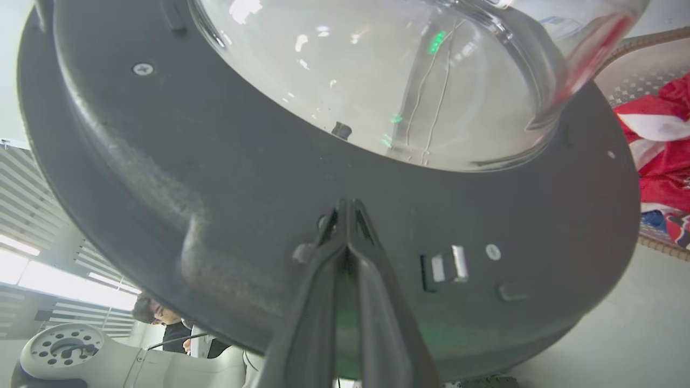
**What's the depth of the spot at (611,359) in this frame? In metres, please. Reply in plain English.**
It's 0.395m away.

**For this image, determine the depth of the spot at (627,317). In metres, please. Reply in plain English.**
The depth is 0.389m.

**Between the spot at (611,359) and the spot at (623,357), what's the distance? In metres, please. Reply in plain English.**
roughly 0.019m

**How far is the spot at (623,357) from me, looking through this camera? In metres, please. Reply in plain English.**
About 0.381m from the camera.

